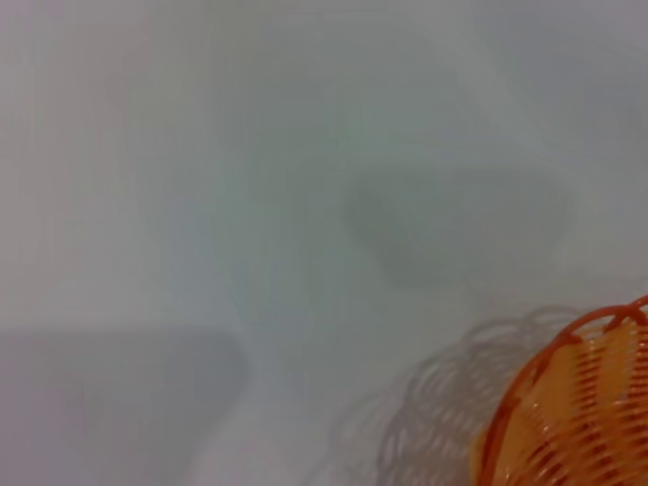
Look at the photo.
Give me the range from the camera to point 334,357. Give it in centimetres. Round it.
20

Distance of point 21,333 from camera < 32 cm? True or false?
True.

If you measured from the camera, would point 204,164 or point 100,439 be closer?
point 100,439

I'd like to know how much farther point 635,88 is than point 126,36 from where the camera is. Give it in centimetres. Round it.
8

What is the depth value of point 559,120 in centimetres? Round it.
28

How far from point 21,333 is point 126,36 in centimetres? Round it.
12

